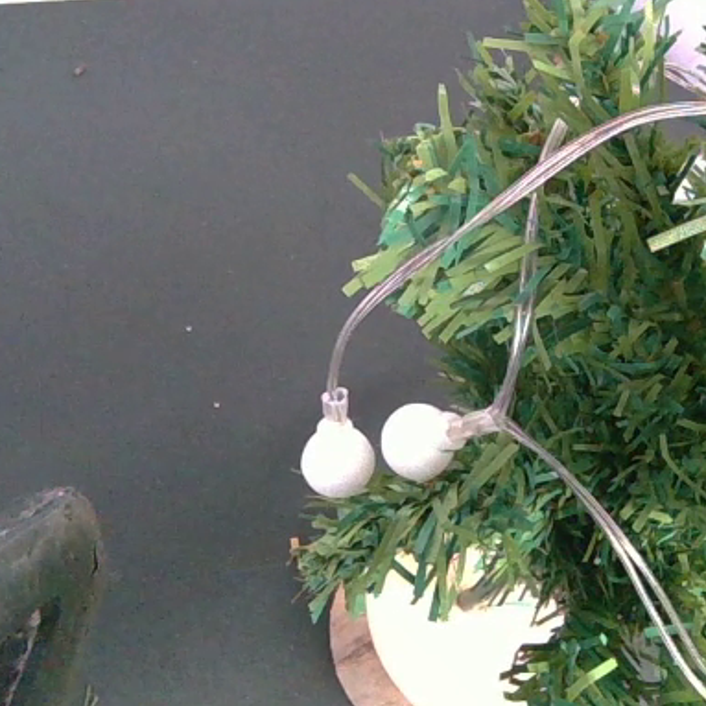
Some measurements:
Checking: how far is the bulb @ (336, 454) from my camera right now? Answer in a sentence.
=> It's 149 millimeters away.
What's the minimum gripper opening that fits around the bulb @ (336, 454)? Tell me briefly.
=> The bulb @ (336, 454): about 15 millimeters.
